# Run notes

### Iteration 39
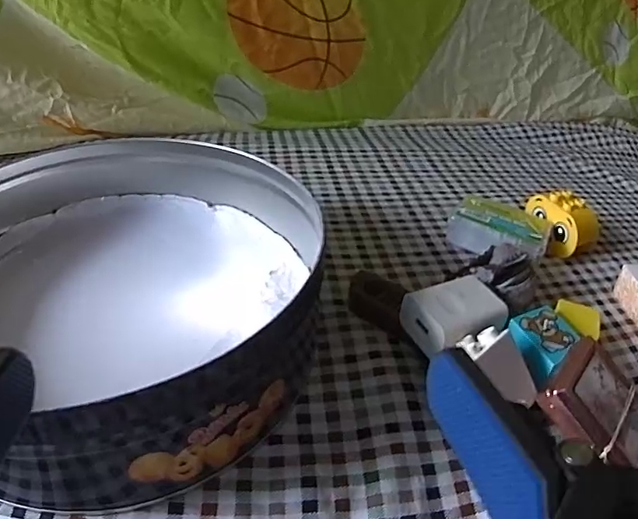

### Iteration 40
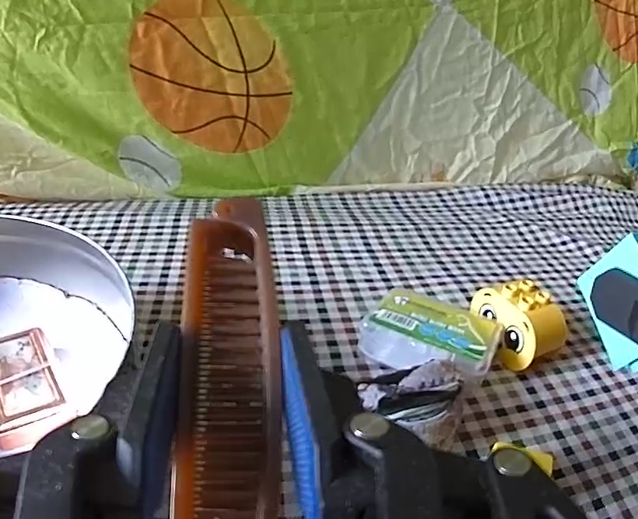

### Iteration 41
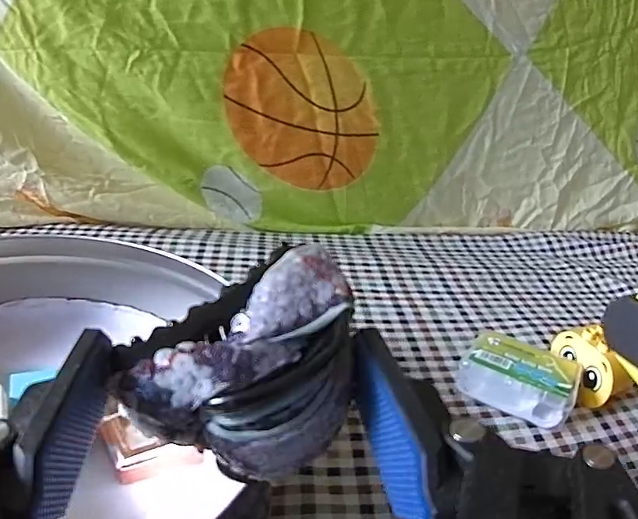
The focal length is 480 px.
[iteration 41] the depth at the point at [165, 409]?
3.9 inches
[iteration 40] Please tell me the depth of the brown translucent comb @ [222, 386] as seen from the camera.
4.3 inches
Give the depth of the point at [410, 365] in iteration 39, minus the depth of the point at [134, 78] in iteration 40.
-5.3 inches
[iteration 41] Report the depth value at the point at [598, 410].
10.5 inches
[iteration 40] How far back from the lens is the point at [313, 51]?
16.7 inches
